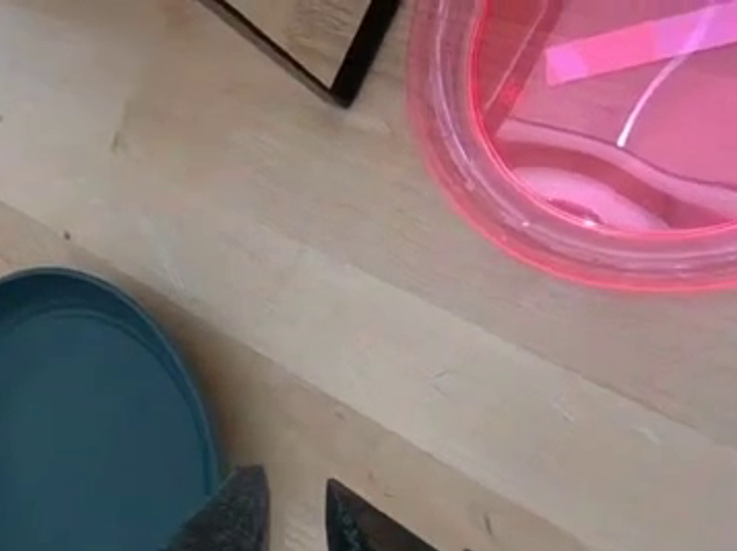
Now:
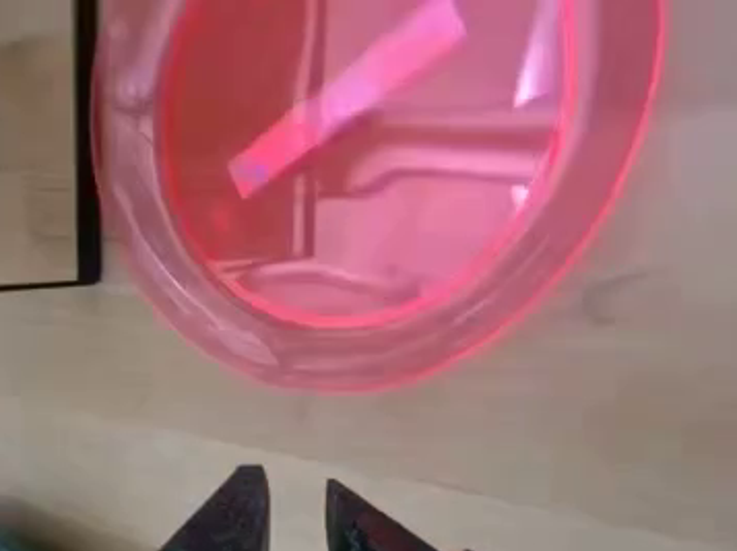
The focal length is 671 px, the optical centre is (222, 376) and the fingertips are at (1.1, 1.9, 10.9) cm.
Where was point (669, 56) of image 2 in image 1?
out of view
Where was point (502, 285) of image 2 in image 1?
out of view
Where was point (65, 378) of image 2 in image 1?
[261, 188]
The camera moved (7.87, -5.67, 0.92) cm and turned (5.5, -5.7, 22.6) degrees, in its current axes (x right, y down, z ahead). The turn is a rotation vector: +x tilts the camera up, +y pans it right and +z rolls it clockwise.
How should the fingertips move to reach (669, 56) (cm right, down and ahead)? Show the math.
Match in image 1: out of view, so can't triangulate
Depth ≈ 13.8 cm
Right of the camera ≈ 9.3 cm
Down from the camera ≈ -6.7 cm
From the fingertips = (right, down, depth) − fingertips = (9.3, -6.7, 13.8) − (1.1, 1.9, 10.9) = (8.2, -8.6, 2.9) cm
Would closing now pinch that exact spot? no
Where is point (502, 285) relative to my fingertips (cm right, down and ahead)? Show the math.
Match in image 1: out of view, so can't triangulate
Depth ≈ 16.4 cm
Right of the camera = (x − centre x) × depth / focal length = (502 − 222) × 16.4 / 671 = 6.8 cm
Down from the camera = (y − centre y) × depth / focal length = (285 − 376) × 16.4 / 671 = -2.2 cm
From the fingertips = (right, down, depth) − fingertips = (6.8, -2.2, 16.4) − (1.1, 1.9, 10.9) = (5.7, -4.1, 5.5) cm
Would closing now pinch that exact spot? no
